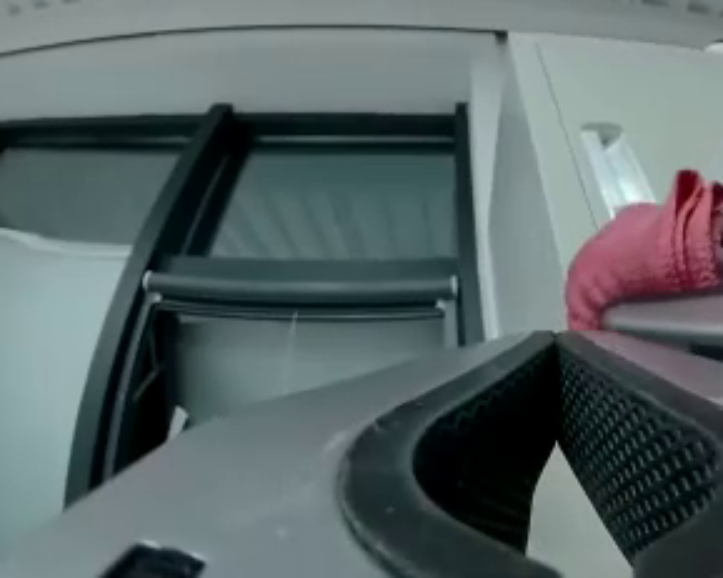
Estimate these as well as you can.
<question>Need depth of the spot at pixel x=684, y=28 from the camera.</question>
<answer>83.2 centimetres</answer>
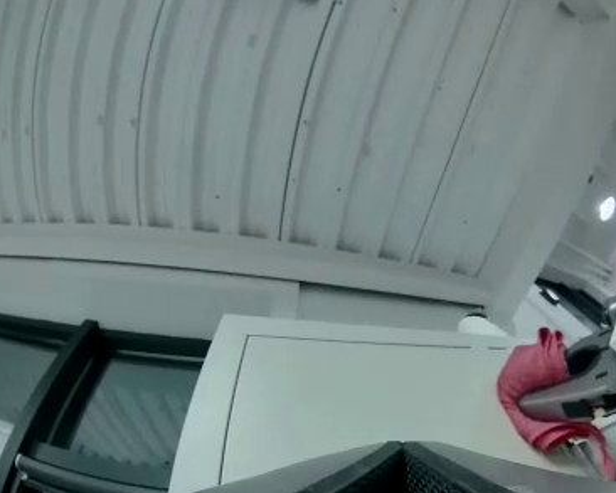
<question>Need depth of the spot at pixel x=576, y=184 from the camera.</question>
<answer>87.2 centimetres</answer>
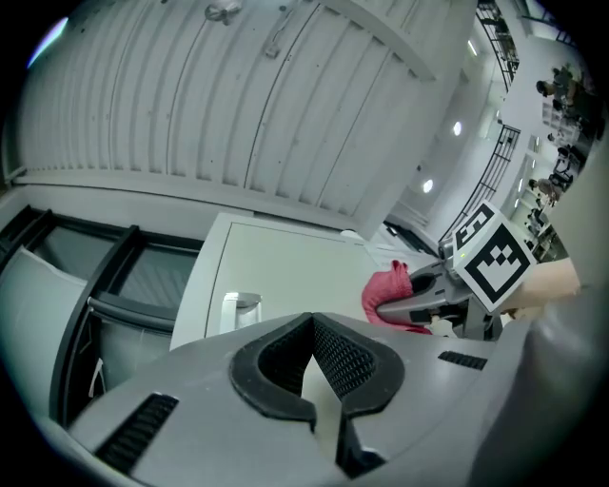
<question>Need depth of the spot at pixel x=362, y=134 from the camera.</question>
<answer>109.0 centimetres</answer>
